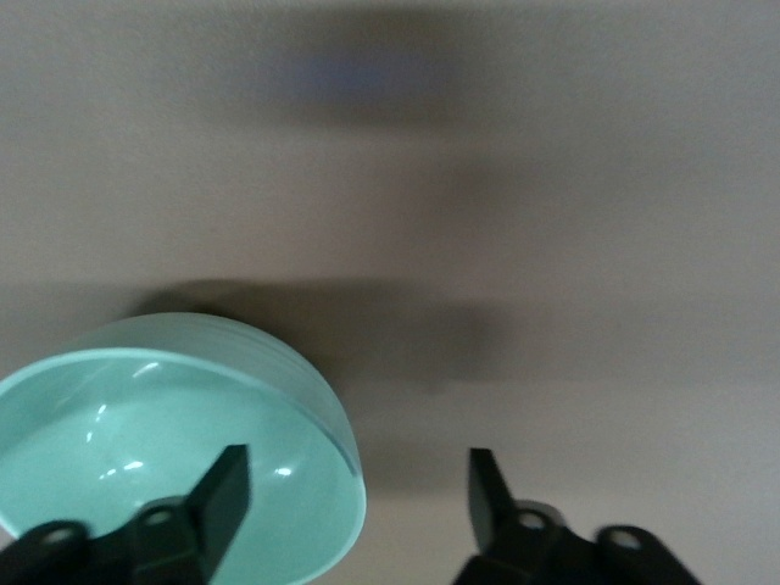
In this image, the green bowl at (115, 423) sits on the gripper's left.
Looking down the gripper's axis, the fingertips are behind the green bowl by 4.0 centimetres.
